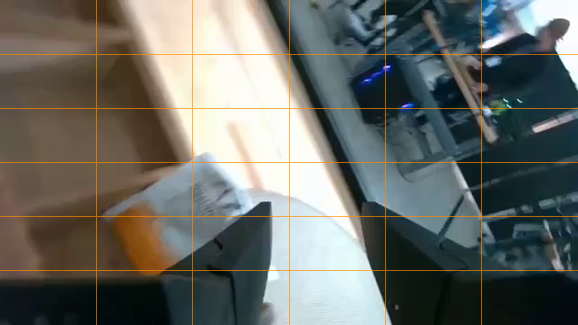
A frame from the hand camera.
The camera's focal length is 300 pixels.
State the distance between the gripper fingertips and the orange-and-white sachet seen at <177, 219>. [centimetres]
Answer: 6.6 cm
